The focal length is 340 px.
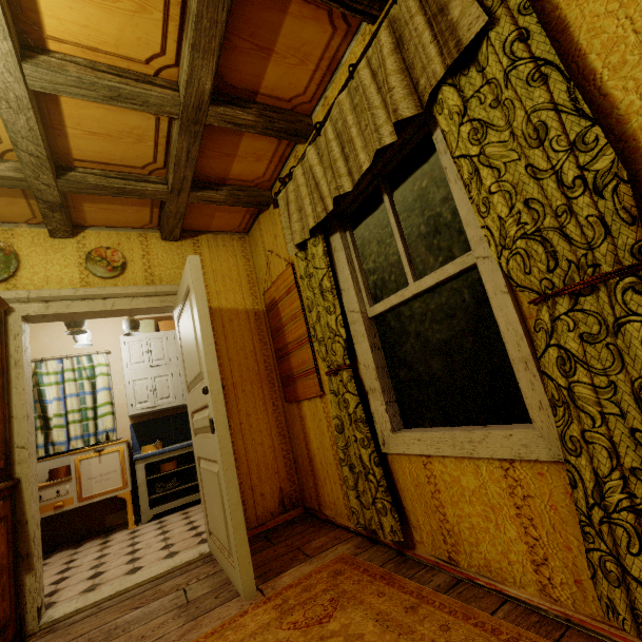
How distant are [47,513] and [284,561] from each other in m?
3.25

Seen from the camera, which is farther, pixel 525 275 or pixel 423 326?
pixel 423 326

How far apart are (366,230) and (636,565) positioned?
1.86 m

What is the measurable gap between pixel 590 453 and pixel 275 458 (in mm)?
2678

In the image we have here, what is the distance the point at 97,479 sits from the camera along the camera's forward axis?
4104 mm

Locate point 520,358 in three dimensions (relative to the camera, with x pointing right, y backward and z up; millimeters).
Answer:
(759, -1270, -146)

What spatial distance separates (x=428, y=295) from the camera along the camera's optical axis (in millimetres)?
1763

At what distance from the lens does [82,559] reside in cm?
342

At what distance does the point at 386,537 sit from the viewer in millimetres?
1915

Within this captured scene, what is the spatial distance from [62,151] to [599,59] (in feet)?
9.29

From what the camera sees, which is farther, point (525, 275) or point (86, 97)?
point (86, 97)

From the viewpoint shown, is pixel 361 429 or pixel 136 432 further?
pixel 136 432

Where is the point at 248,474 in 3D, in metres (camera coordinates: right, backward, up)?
(-0.65, -3.04, -1.39)

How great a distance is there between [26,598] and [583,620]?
3079mm

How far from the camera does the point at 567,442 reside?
3.53 feet

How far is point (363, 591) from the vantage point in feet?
5.58

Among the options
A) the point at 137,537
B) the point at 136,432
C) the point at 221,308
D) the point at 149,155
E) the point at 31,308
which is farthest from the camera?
the point at 136,432

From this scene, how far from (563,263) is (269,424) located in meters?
2.81

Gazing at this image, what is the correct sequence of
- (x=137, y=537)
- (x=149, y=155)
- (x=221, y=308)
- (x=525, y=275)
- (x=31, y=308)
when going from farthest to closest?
(x=137, y=537) > (x=221, y=308) > (x=31, y=308) > (x=149, y=155) > (x=525, y=275)

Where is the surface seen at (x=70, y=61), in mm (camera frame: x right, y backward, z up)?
(-1249, -1712, 1291)

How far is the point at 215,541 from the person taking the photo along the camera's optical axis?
8.34 ft

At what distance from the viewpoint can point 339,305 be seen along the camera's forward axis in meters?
2.32

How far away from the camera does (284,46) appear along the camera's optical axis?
75.1 inches
